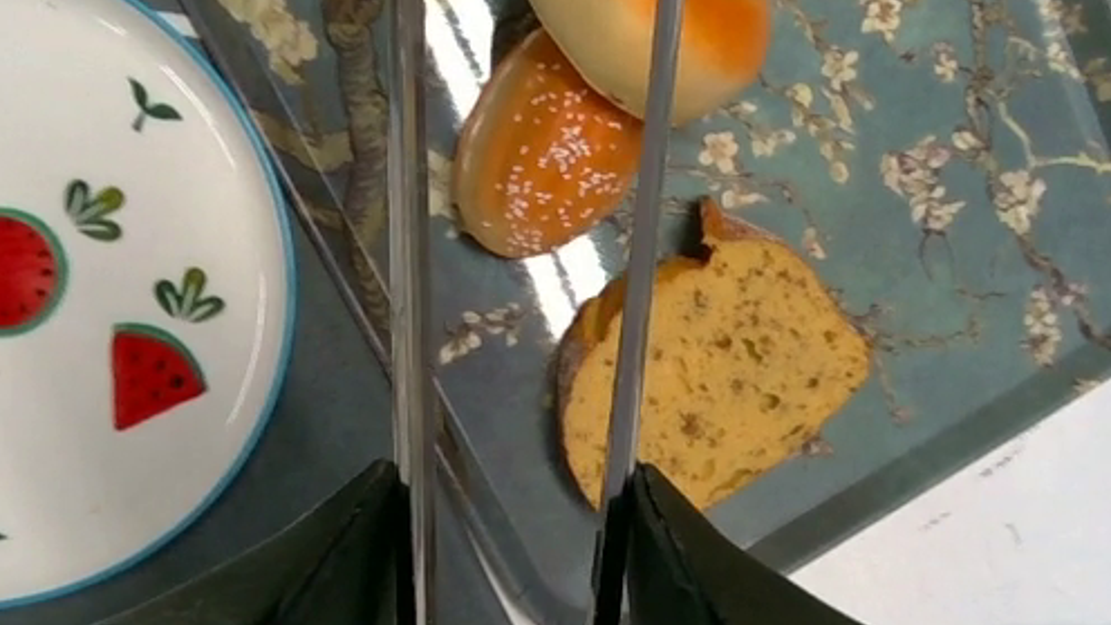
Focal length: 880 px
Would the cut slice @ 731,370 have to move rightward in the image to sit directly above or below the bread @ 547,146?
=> no
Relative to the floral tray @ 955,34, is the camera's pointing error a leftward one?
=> yes
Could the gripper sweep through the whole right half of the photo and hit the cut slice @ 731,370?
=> yes
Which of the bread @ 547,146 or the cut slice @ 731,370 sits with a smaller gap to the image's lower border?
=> the cut slice
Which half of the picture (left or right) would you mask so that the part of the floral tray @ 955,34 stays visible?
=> left
